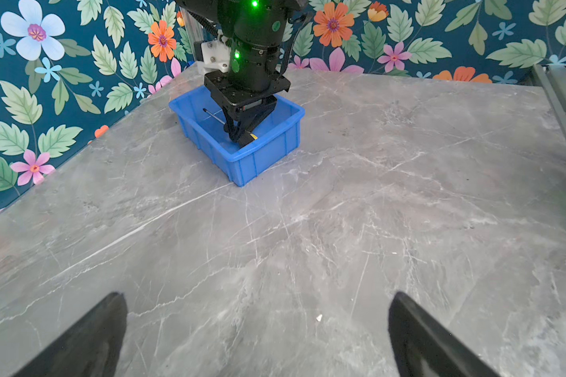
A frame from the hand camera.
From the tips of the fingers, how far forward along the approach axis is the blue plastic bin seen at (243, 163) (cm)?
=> 24.5 centimetres
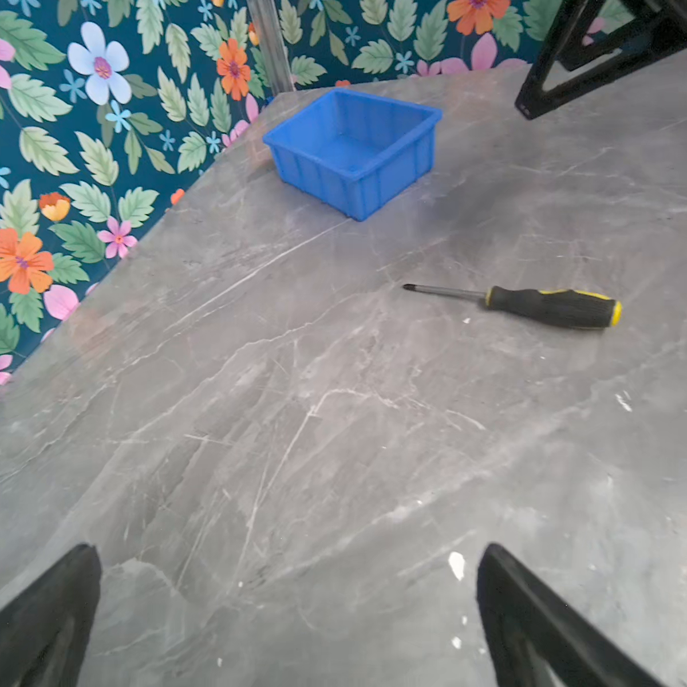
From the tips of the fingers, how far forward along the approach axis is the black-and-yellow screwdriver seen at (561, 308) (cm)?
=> 20.1 centimetres
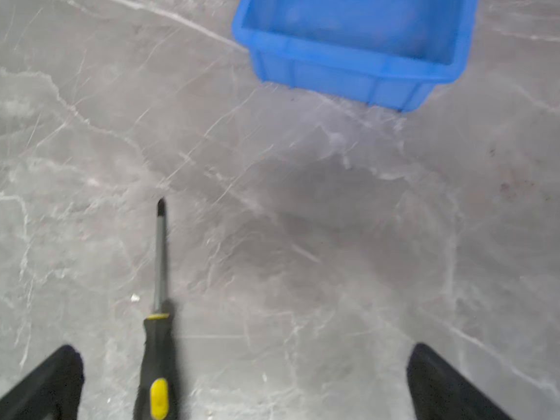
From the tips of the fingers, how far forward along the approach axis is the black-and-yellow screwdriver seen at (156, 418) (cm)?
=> 4.5 centimetres
